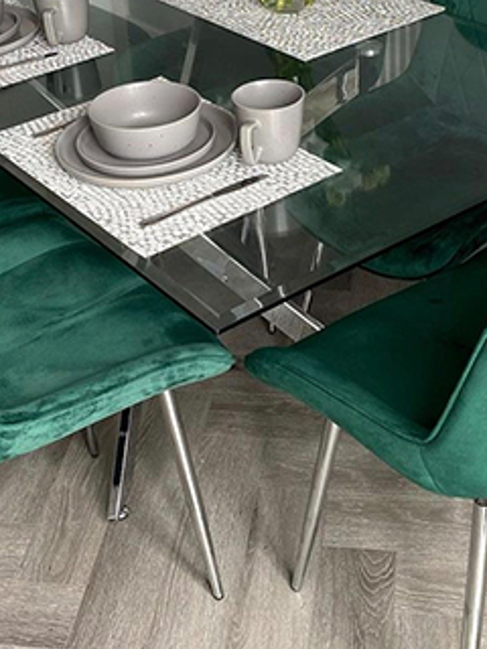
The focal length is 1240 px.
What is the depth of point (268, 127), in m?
1.688
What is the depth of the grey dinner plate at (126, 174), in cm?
172.8
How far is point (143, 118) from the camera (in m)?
1.780
